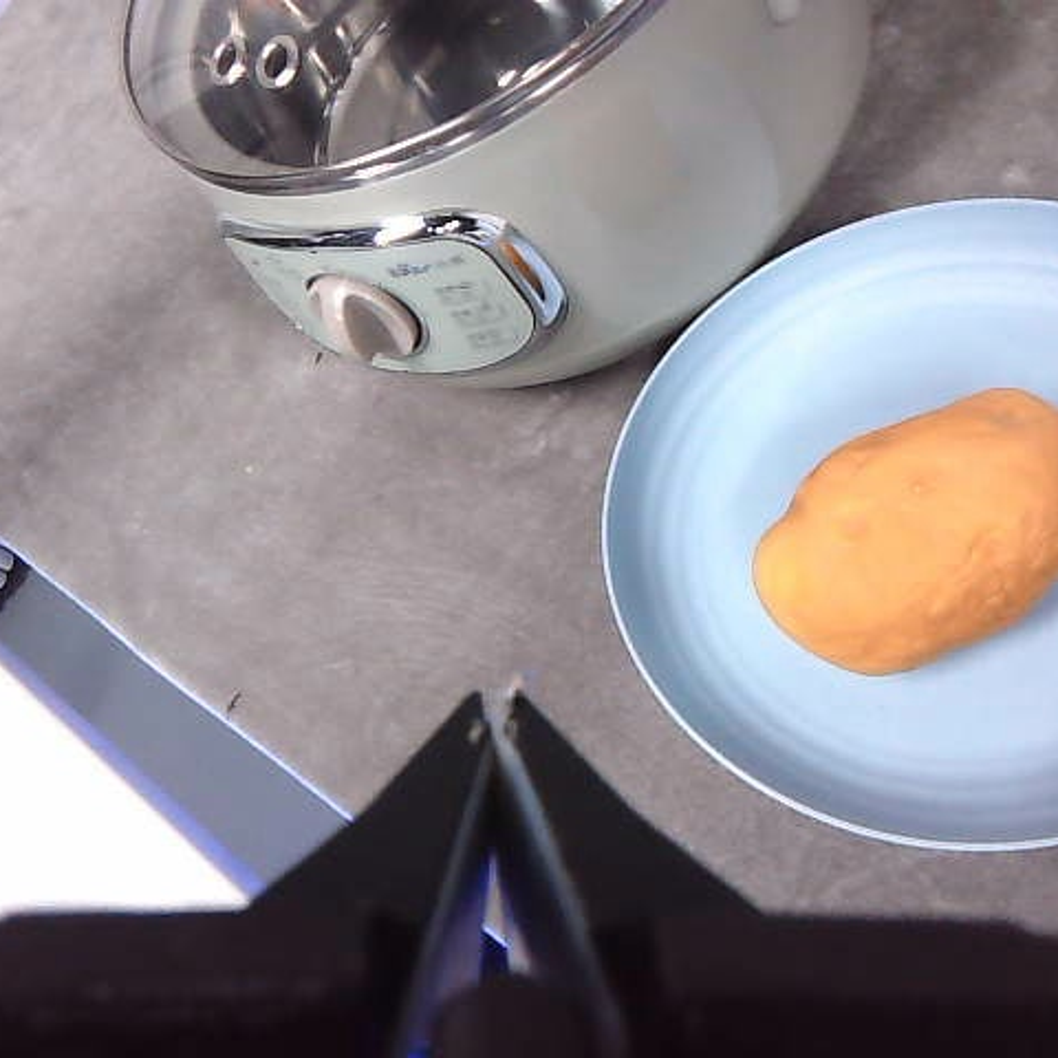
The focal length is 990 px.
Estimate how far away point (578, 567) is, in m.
0.355
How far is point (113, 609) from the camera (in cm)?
45.0
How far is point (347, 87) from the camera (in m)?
0.418
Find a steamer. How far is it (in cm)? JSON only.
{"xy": [657, 179], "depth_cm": 29.4}
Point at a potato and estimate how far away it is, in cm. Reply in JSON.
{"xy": [931, 532], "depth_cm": 25.2}
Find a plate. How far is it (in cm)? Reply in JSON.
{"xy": [702, 488], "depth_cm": 34.0}
